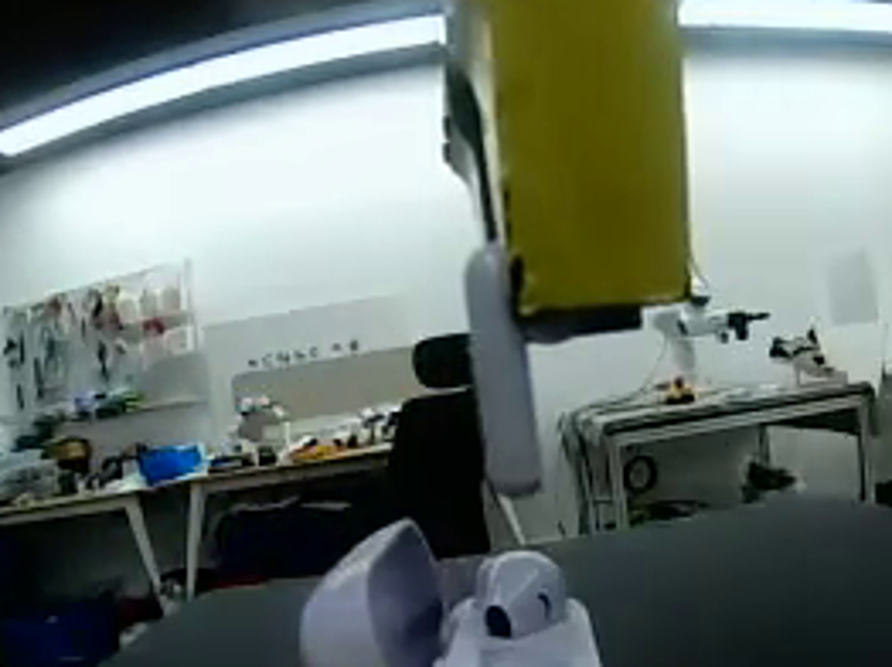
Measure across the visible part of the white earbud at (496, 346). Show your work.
Physical size: about 3.1 cm
Edges: (482, 247), (520, 499)
Apparent size = sqrt((520 - 482)^2 + (499 - 247)^2) = 255 px
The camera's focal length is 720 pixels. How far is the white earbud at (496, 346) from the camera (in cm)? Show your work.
Depth = focal length * physical size / apparent size = 720 * 3.1 / 255 = 8.8 cm
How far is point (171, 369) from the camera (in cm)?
304.0
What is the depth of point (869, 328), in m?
2.691
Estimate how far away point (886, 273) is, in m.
3.183
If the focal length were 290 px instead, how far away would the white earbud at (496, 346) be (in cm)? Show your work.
Depth = focal length * physical size / apparent size = 290 * 3.1 / 255 = 3.5 cm
